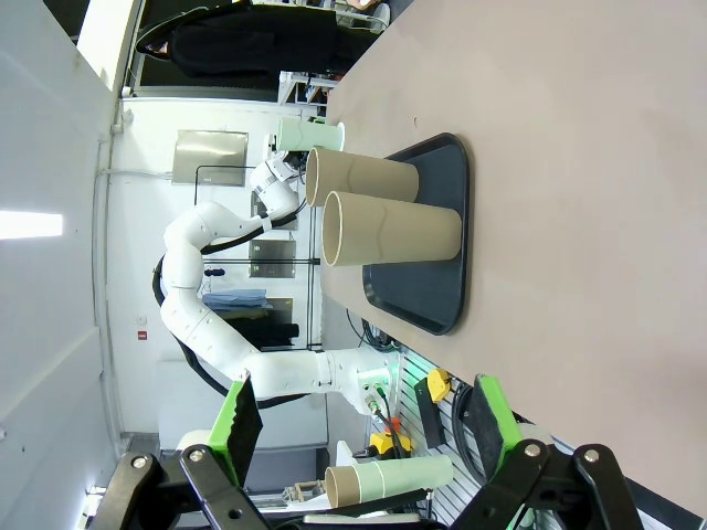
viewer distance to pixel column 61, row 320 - 280 centimeters
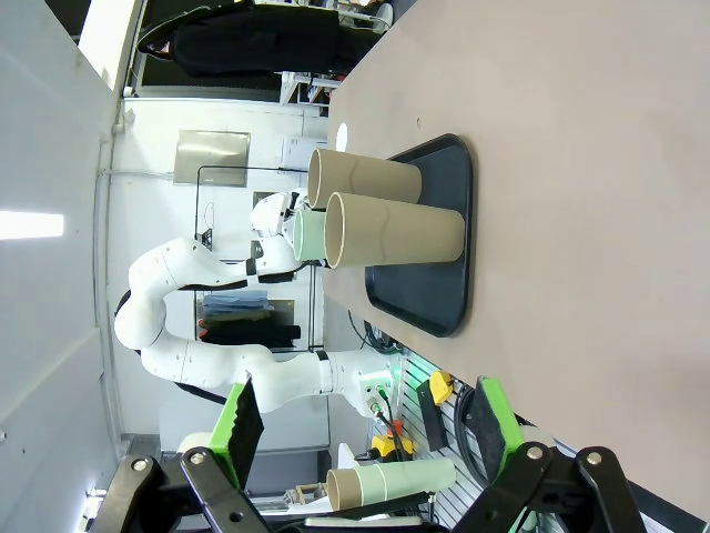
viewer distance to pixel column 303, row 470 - 487 centimeters
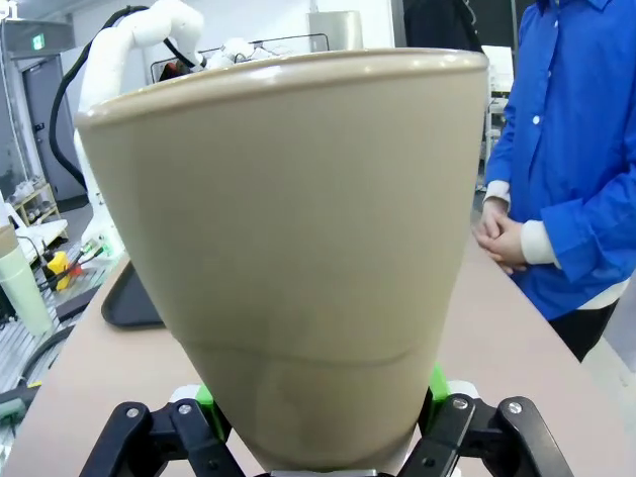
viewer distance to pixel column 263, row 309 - 6 centimeters
